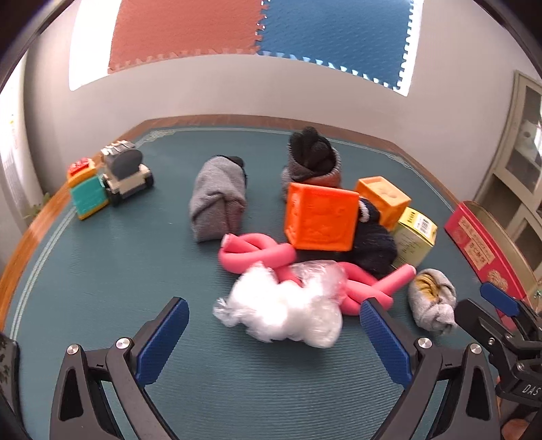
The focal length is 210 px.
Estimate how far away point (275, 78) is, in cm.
54.5
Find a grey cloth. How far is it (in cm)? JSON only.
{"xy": [217, 205], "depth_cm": 17.7}
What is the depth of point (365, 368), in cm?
12.5
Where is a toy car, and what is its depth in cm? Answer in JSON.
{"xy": [127, 176], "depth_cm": 20.4}
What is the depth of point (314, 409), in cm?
10.2
